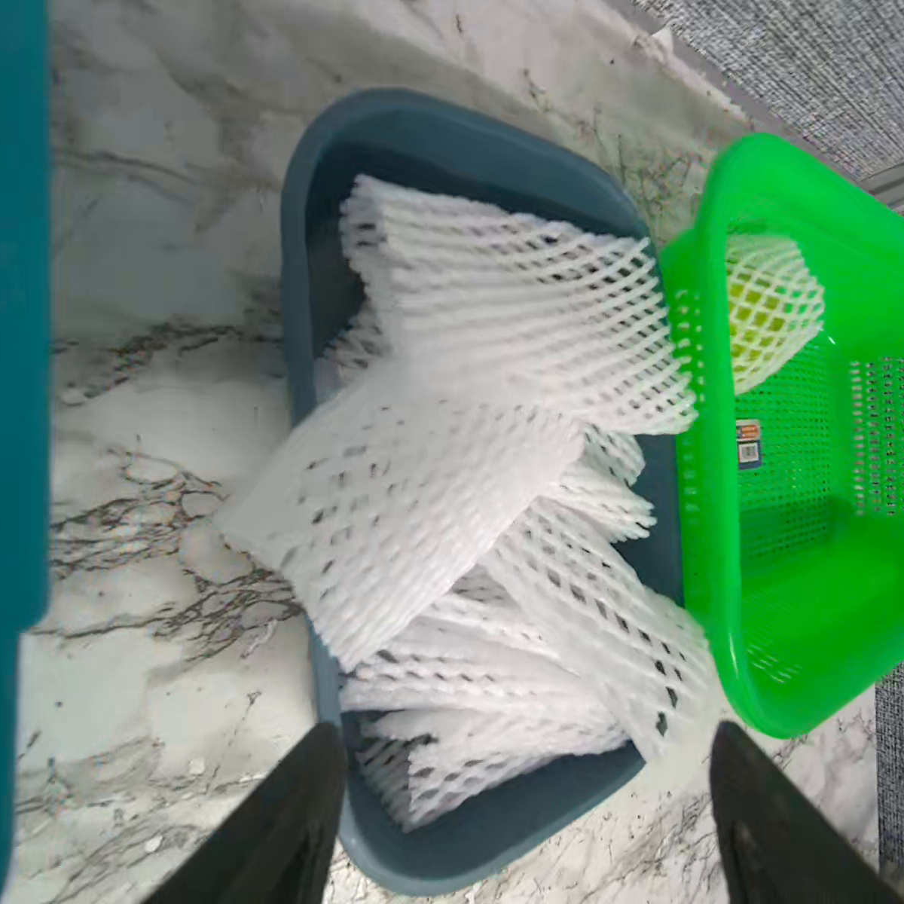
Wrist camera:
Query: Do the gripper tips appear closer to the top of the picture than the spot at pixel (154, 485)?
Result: No.
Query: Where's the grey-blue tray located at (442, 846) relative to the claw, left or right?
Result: For the grey-blue tray located at (442, 846), it's left.
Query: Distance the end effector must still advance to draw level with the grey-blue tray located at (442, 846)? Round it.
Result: About 3 cm along the axis.
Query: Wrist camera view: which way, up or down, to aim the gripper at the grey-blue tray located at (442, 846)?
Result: Looks like down.
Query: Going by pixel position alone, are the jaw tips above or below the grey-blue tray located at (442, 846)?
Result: In the 2D image, the jaw tips are above the grey-blue tray located at (442, 846).
